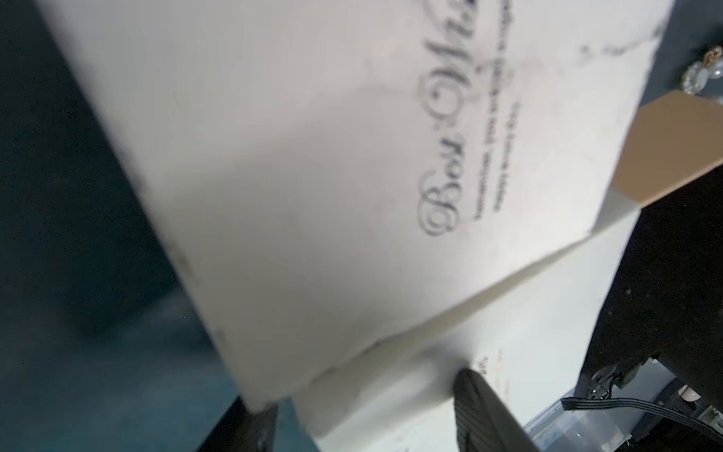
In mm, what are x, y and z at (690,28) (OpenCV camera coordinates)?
(120, -67, 119)

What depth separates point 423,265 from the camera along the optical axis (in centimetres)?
6.5

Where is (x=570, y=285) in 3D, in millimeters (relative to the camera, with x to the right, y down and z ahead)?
(54, 14, 91)

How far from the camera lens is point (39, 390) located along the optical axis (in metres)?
0.093

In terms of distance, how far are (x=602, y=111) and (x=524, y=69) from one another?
0.022 m

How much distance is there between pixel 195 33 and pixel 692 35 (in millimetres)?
170

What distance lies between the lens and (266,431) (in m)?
0.088

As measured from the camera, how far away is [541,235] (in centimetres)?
7.5

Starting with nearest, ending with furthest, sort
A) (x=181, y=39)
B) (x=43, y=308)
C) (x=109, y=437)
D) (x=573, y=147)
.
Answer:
(x=181, y=39), (x=573, y=147), (x=43, y=308), (x=109, y=437)

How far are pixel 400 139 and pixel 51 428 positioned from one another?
0.119 m

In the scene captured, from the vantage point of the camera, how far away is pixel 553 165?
0.062 metres

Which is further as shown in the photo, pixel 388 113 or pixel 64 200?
pixel 64 200

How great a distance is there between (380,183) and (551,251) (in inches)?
2.01

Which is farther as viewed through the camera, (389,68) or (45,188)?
(45,188)

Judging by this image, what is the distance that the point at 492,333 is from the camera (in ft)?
0.281

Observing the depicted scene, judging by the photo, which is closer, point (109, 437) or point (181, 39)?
point (181, 39)

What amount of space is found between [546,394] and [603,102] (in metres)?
0.107

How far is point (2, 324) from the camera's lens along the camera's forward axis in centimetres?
8.0

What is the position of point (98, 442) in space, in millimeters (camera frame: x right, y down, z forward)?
(-77, 59, 109)

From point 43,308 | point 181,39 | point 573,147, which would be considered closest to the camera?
point 181,39

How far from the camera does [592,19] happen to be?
1.94 inches

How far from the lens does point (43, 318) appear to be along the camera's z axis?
3.29 inches

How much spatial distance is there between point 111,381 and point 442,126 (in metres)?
0.108
